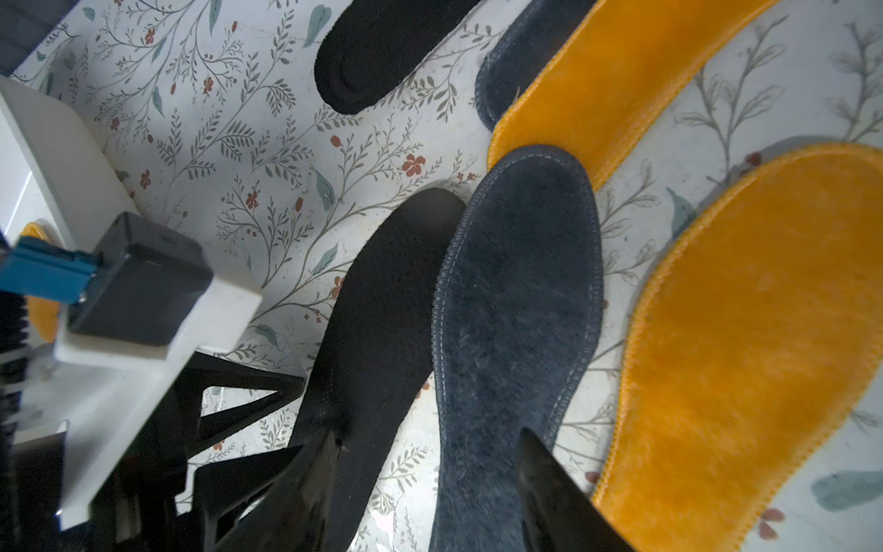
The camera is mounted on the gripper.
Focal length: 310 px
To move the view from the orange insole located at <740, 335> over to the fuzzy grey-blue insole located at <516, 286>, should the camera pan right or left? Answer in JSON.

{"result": "left"}

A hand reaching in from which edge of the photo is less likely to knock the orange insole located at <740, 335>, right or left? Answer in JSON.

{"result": "left"}

